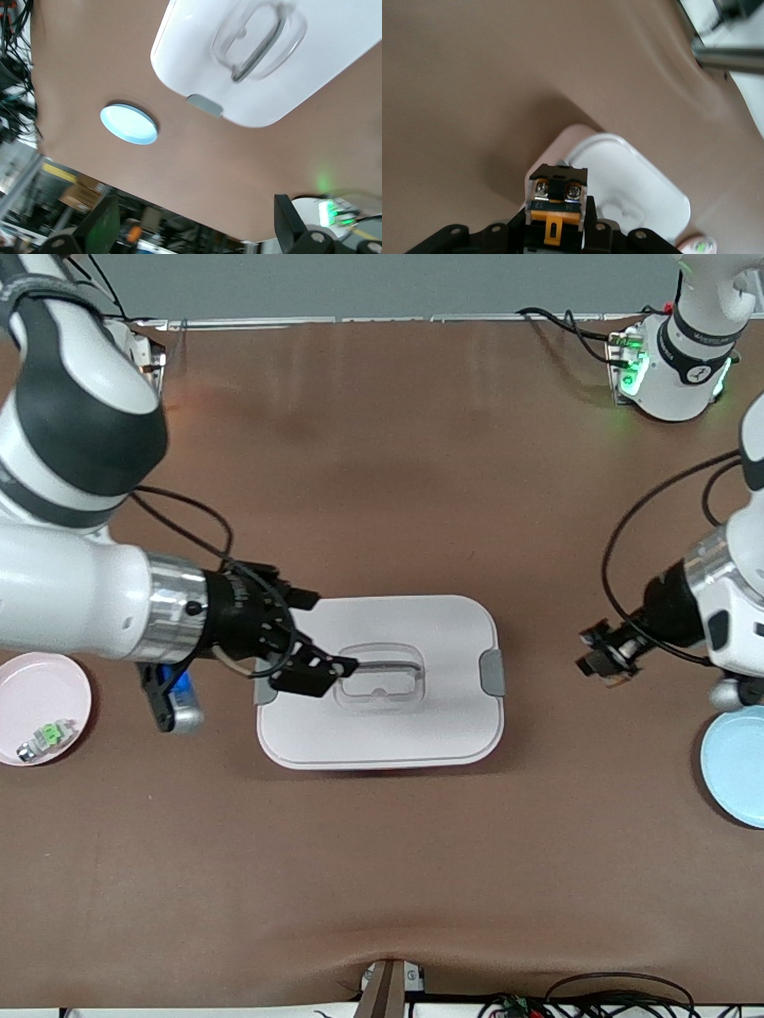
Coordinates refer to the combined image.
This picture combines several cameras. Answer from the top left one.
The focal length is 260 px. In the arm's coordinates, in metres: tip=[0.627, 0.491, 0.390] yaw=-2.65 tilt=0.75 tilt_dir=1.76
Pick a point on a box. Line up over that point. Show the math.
Box: at (314, 29)
Where the gripper would land: (254, 15)
Offset right in the picture ≈ 0.073 m
Offset up in the picture ≈ -0.007 m
Picture right, in the arm's axes = (cos(yaw), sin(yaw)) = (cos(-2.65), sin(-2.65)) = (-0.882, -0.472)
Picture up, in the arm's axes = (-sin(yaw), cos(yaw)) = (0.472, -0.882)
Move = offset right × picture right + offset up × picture up = 0.073 × (-0.882, -0.472) + (-0.007) × (0.472, -0.882) = (-0.068, -0.028) m
Target = tip + move = (0.627, 0.491) + (-0.068, -0.028) = (0.559, 0.463) m
Length of the move = √((-0.068)² + (-0.028)²) = 0.074 m
Lined up before the move (within 0.02 m)? 0.074 ≥ 0.02, so no
